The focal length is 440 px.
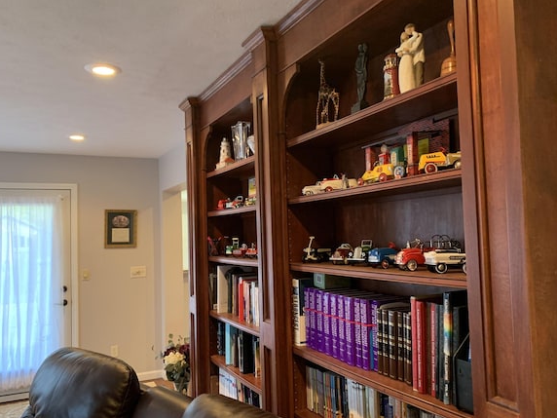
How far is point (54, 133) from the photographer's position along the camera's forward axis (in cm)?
355

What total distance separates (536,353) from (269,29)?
1.54m

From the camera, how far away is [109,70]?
7.29ft

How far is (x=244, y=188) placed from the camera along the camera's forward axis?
2960mm

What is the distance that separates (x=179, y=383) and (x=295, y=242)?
170cm

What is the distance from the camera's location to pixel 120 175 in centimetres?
467

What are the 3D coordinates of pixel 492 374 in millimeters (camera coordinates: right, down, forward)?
(490, 380, 1000)

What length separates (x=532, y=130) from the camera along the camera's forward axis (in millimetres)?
969

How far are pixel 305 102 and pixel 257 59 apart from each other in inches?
11.4

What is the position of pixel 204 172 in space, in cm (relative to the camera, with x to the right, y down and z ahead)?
(-49, -23, 284)

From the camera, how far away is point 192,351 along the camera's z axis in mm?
2838

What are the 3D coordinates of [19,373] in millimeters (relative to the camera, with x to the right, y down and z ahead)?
(-2512, 1599, 4156)

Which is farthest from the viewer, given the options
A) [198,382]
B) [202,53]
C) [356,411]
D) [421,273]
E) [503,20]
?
[198,382]

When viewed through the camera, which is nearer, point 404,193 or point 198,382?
point 404,193

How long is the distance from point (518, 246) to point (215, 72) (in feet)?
6.03

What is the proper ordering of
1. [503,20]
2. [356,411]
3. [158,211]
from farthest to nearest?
1. [158,211]
2. [356,411]
3. [503,20]

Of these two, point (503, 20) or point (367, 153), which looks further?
point (367, 153)

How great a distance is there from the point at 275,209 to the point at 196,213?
1.07 m

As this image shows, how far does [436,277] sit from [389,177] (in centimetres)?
40

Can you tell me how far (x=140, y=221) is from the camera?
4741 mm

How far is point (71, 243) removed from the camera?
4.42 metres

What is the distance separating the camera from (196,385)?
9.25 feet

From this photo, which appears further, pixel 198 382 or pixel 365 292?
pixel 198 382
